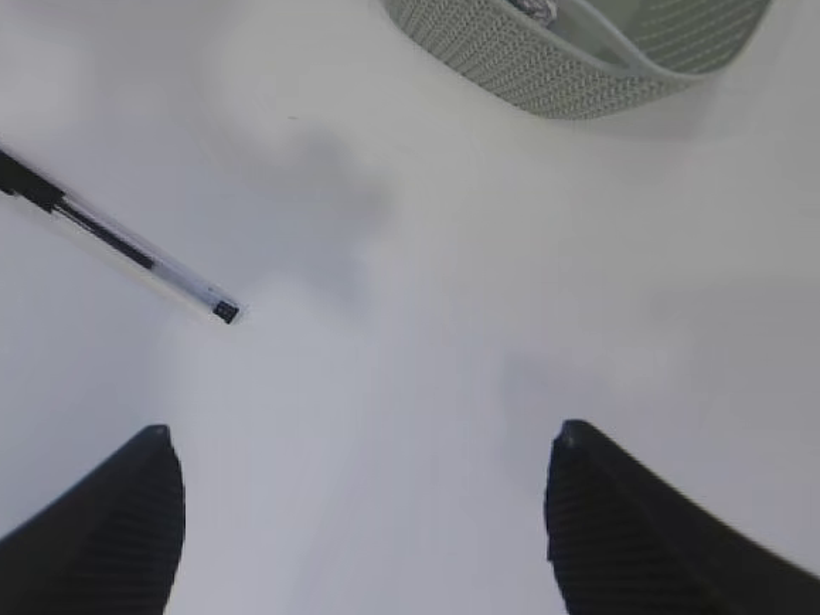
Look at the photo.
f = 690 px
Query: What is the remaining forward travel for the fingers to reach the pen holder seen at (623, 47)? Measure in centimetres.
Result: 16.0 centimetres
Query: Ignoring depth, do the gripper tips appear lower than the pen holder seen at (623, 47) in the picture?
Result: yes
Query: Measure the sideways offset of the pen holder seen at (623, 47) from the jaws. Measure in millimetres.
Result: 96 millimetres right
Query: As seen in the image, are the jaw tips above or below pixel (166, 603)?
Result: above
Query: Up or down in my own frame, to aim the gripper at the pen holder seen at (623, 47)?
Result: up
